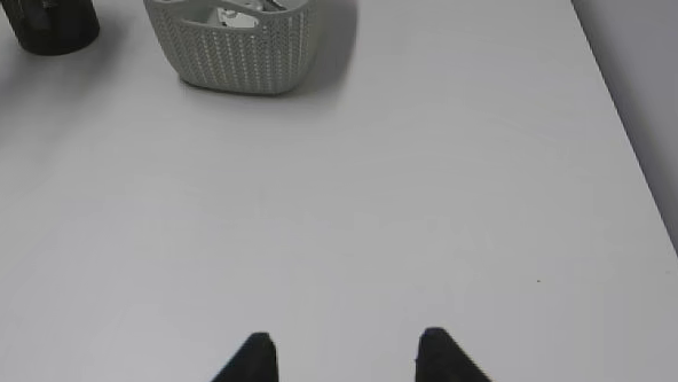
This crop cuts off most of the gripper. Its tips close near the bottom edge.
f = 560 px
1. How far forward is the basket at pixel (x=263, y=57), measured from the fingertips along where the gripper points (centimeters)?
41.0
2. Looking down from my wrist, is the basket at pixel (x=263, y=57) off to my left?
yep
